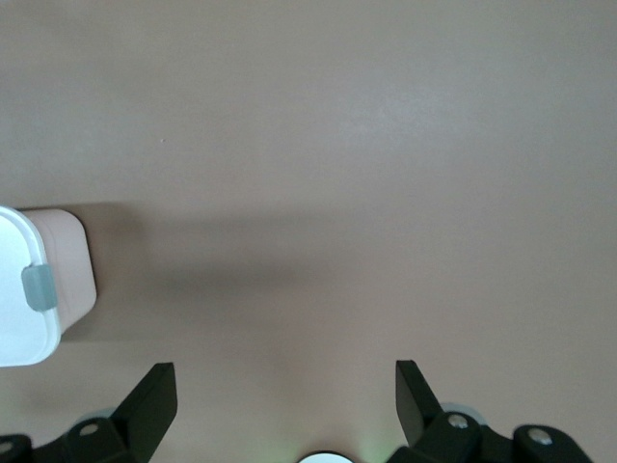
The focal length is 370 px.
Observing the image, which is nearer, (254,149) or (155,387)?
(155,387)

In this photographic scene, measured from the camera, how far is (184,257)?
25.67 inches

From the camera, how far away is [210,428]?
0.725 m

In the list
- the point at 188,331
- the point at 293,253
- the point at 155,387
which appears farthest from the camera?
the point at 188,331

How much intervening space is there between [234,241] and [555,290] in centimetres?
54.3

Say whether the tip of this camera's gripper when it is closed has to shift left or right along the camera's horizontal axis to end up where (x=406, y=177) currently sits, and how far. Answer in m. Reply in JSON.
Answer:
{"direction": "right", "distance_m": 0.163}

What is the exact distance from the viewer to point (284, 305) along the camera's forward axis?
0.657m

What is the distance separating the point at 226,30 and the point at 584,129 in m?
0.565

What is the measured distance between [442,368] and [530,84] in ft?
1.590

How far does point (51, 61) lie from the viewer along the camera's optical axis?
0.598 m

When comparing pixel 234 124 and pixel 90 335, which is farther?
pixel 90 335

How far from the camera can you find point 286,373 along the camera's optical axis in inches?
26.99

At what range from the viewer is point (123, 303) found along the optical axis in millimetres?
681

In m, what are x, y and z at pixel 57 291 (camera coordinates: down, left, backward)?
(0.086, 0.372, -0.542)

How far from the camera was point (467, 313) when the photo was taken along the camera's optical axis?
0.633 m

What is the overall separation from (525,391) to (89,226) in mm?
826

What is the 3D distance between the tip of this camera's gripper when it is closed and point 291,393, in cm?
58.2

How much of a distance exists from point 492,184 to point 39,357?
0.730 metres

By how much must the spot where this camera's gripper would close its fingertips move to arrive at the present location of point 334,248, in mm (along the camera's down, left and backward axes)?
(-34, -50, -464)

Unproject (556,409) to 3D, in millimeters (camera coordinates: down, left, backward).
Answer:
(315, -438, -659)

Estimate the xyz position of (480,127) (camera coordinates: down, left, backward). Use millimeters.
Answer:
(-161, -260, -569)

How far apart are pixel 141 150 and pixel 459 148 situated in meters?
0.515

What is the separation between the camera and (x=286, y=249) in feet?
2.082

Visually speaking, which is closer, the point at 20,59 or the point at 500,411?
the point at 20,59

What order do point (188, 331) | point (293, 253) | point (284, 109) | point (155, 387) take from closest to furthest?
point (155, 387), point (284, 109), point (293, 253), point (188, 331)

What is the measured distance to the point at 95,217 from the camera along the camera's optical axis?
65.0 centimetres

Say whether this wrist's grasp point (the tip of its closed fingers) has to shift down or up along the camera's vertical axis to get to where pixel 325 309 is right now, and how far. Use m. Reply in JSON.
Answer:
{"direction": "down", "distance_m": 0.073}
